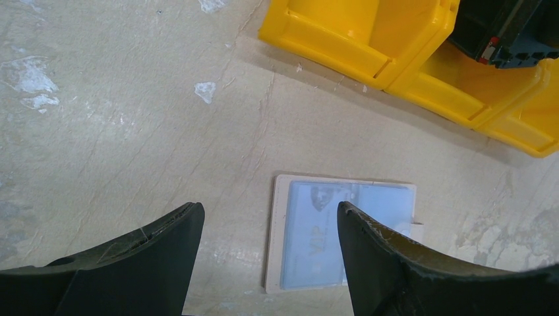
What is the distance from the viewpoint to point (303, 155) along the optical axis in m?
0.26

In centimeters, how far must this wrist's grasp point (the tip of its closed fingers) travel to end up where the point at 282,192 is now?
9.8

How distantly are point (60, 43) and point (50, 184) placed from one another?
0.313ft

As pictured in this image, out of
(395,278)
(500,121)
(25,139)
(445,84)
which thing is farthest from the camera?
(500,121)

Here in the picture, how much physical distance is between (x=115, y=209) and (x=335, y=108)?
0.654 ft

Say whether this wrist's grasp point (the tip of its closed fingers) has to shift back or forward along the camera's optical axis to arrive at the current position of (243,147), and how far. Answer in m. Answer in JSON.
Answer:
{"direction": "forward", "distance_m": 0.087}

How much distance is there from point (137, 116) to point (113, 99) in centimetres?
1.9

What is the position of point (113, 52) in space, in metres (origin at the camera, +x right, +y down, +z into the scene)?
(-0.121, -0.077, 0.200)

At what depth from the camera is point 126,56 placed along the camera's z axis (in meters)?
0.20

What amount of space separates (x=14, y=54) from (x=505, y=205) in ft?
1.65

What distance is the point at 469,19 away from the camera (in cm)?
23.7

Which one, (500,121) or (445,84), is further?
(500,121)

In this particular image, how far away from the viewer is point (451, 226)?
0.32 m

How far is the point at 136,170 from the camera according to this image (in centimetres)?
20.8

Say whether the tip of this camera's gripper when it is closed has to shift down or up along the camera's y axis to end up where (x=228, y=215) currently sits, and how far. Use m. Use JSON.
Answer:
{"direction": "down", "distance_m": 0.020}

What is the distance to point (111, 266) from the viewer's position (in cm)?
6.8

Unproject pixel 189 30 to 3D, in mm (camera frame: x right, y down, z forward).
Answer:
(-73, -101, 217)

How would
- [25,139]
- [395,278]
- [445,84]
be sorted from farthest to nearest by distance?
[445,84] → [25,139] → [395,278]

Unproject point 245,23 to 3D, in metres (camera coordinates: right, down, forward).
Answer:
(-0.031, -0.113, 0.232)

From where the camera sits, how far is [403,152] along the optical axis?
29.5 cm

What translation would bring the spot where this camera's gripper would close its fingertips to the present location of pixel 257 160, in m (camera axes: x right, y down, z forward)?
(-0.015, -0.025, 0.092)

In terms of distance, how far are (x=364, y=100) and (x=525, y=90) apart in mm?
139

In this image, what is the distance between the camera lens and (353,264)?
11.7 centimetres

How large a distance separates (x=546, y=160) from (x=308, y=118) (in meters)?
0.36

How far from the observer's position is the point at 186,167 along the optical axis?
0.22m

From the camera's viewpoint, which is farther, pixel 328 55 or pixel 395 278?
pixel 328 55

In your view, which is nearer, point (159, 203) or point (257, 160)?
point (159, 203)
